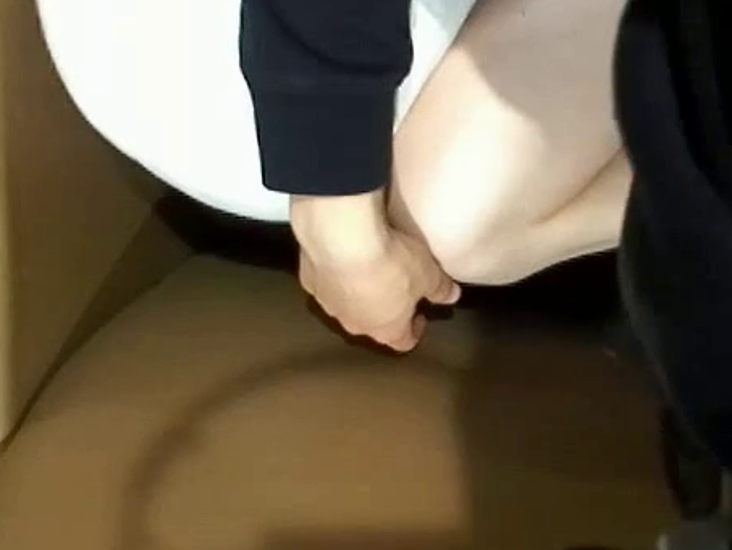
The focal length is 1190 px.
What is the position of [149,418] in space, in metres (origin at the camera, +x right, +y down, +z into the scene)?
(-0.136, 0.094, 0.795)

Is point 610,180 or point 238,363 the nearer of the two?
point 610,180

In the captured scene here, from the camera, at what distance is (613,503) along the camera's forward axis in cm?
70.5

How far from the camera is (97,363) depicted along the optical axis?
846 millimetres

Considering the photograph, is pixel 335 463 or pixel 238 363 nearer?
pixel 335 463

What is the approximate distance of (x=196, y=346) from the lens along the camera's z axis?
850mm

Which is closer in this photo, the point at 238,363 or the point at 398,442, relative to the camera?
the point at 398,442

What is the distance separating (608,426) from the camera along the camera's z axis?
761 millimetres

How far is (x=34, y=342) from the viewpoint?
0.823 meters

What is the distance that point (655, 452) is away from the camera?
2.426 feet

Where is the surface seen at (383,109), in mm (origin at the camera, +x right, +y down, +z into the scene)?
(12, -88, 657)

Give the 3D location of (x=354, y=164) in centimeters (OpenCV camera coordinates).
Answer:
(-0.4, -5.8, 65.5)

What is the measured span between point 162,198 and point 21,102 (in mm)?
217

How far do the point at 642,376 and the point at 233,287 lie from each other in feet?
1.054

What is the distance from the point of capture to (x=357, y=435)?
0.764 m

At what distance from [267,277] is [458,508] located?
31.1cm

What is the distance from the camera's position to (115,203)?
0.902 m

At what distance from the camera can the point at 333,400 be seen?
79.0cm

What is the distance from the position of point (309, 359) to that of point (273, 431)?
0.225ft

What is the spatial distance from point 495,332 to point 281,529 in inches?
8.75

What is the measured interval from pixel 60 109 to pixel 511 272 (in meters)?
0.302
